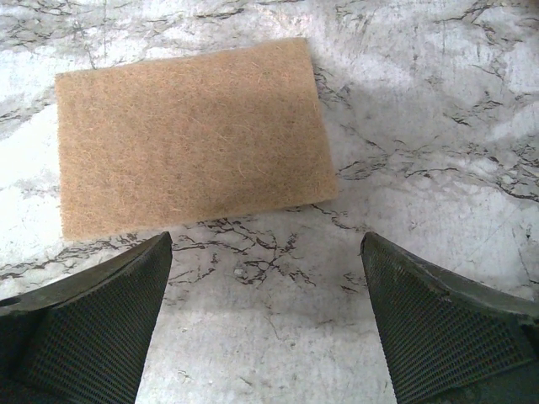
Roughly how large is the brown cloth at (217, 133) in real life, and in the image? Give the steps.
Real size ≈ 15.1 cm
Edge pixels: (60, 158), (321, 118)
Size in the image = √((321 - 60)² + (158 - 118)²) = 264 px
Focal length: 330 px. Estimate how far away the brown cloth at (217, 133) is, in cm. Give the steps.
Distance = focal length · real size / size in the image = 330 · 15.1 / 264 = 18.9 cm
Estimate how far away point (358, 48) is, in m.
0.203
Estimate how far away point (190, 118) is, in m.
0.194
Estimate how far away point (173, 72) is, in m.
0.199
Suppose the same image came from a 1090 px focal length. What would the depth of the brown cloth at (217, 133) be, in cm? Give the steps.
Distance = focal length · real size / size in the image = 1090 · 15.1 / 264 = 62.3 cm
